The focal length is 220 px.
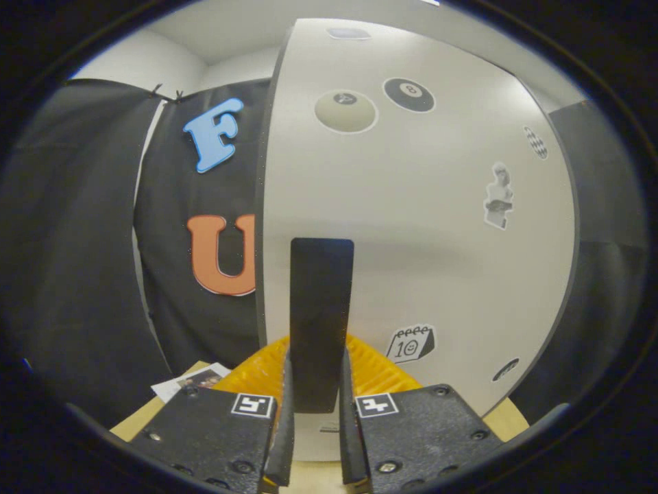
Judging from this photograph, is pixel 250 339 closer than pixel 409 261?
No

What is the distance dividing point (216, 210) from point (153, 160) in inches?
17.65

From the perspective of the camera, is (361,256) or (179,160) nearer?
(361,256)

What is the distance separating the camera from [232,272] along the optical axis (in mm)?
681

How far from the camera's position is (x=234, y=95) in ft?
2.117

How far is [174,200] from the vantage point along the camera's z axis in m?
0.658

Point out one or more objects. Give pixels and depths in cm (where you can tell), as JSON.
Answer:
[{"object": "white shoe cabinet door", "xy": [417, 226], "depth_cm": 14.9}, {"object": "printed paper", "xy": [191, 381]}]

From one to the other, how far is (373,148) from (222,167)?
2.309 feet

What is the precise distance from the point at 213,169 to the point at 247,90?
1.489 feet

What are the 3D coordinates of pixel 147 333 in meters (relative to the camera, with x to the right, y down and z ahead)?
(-0.725, 0.402, 0.591)

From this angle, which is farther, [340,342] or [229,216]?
[229,216]

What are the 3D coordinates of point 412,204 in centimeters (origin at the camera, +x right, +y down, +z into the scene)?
(6.0, -3.4, 14.8)

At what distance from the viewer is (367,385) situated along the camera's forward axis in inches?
3.09

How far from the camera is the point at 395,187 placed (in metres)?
0.145

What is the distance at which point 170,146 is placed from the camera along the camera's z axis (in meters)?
0.636

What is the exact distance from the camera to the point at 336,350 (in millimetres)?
110

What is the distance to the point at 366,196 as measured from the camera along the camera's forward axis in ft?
0.469

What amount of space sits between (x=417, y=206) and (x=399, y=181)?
0.024m
